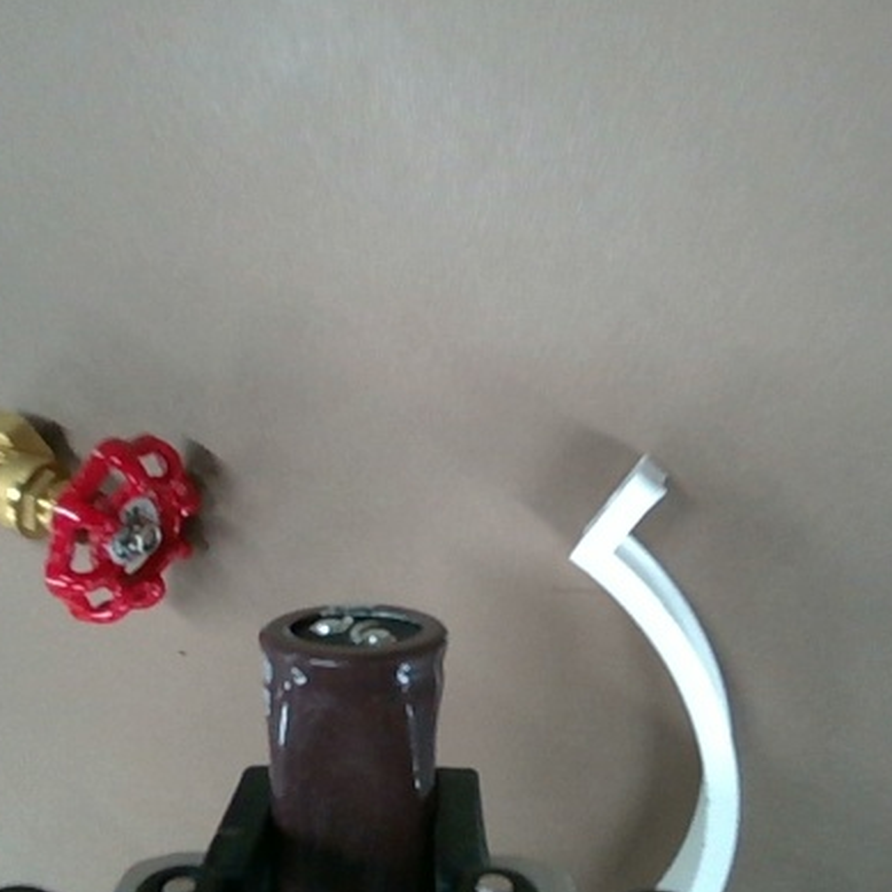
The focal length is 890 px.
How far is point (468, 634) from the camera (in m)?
0.245
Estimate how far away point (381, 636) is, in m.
0.147
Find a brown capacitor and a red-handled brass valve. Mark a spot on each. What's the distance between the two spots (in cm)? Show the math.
Brown capacitor: pixel (351, 838), depth ~ 13.8 cm
Red-handled brass valve: pixel (67, 512), depth ~ 21.4 cm
Difference in the image plane ~ 9.0 cm
Depth difference = 21.4 - 13.8 = 7.6 cm
Straight-line distance = sqrt(difference in the image plane**2 + depth difference**2) = sqrt(9.0**2 + 7.6**2) = 11.8 cm
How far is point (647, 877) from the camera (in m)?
0.246
